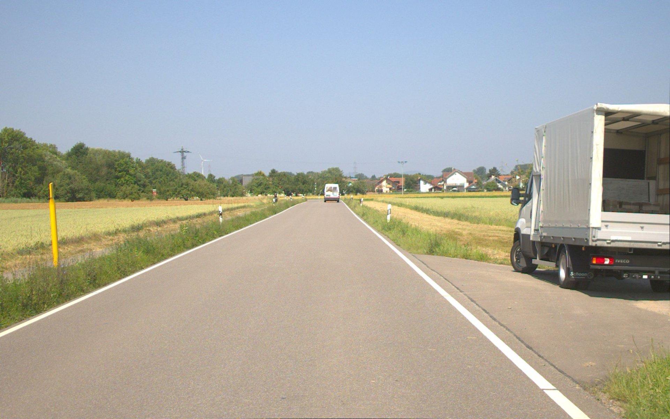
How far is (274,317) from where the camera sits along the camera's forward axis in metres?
14.0

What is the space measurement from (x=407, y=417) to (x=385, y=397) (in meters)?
0.77

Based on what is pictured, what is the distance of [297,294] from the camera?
55.9 ft

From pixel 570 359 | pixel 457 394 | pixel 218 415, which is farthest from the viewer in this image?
pixel 570 359

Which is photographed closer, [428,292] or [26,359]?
[26,359]

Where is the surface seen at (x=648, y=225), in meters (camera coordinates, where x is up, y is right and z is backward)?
(-0.29, 4.68, -17.72)

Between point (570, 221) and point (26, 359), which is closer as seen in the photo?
point (26, 359)

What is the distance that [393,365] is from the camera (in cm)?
1025

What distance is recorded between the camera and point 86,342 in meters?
12.4

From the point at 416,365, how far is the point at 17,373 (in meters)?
3.47

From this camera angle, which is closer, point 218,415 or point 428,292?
point 218,415

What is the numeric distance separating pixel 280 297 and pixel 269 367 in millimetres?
6441

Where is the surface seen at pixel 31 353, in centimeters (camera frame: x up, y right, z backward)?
(-144, -295, -1170)

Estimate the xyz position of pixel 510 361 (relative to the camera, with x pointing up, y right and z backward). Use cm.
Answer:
(-138, 158, -1066)

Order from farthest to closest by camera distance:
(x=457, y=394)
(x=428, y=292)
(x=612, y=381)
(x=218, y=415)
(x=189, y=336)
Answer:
(x=428, y=292)
(x=189, y=336)
(x=612, y=381)
(x=457, y=394)
(x=218, y=415)

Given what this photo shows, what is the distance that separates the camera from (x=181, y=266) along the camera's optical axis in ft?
81.2

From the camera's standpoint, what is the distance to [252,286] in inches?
746

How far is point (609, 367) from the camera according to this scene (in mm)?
10228

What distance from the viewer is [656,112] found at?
1763 centimetres

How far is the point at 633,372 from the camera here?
9.56 meters

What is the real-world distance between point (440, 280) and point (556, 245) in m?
3.26

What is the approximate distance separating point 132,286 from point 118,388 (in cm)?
1059

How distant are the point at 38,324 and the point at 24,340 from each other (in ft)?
5.41
